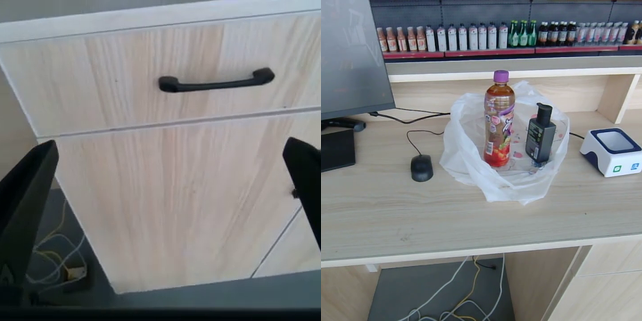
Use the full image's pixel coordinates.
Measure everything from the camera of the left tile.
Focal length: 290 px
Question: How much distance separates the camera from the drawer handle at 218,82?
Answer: Roughly 14.7 inches

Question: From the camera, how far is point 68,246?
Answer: Roughly 43.7 inches

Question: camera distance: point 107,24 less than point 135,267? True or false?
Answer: True

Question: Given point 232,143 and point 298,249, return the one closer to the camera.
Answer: Point 232,143

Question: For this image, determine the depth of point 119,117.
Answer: Roughly 15.5 inches

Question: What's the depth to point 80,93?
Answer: Roughly 13.7 inches

